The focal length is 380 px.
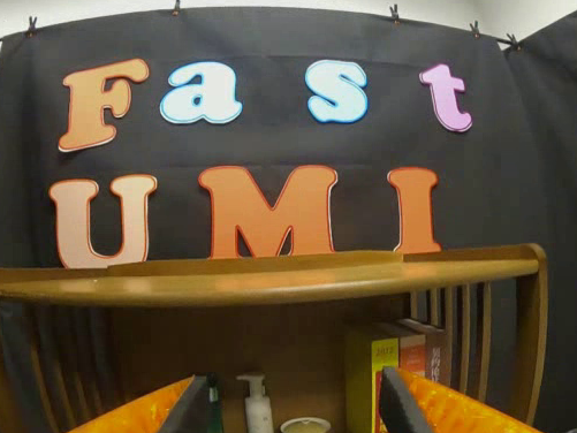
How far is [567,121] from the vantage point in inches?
43.17

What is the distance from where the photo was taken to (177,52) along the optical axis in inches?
40.08

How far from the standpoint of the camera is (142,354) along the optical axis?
640 millimetres

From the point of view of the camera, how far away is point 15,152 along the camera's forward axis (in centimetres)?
89.2

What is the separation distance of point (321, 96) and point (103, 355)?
93.0cm

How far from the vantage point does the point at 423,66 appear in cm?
114.4

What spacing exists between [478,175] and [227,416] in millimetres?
1043

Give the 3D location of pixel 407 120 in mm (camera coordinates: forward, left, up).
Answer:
(1073, -358, 337)

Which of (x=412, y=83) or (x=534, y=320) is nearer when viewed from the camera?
(x=534, y=320)

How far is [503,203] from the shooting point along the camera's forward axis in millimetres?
1091

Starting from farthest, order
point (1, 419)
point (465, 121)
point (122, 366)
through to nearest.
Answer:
point (465, 121) > point (122, 366) > point (1, 419)

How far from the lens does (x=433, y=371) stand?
498mm

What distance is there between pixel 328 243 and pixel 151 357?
524 mm

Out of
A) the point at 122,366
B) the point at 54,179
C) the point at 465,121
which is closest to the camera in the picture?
the point at 122,366

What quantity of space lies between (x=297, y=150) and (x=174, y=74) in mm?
449

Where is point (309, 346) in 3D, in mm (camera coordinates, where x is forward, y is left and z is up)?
(666, -39, -277)

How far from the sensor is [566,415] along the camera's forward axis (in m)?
0.896

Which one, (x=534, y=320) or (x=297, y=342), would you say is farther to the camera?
(x=297, y=342)

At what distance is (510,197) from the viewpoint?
1.105 m

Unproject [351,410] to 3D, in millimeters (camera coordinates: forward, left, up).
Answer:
(595, -115, -404)

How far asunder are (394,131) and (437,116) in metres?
0.189

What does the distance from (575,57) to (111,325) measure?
1787 millimetres

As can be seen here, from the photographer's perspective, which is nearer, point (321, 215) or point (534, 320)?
point (534, 320)
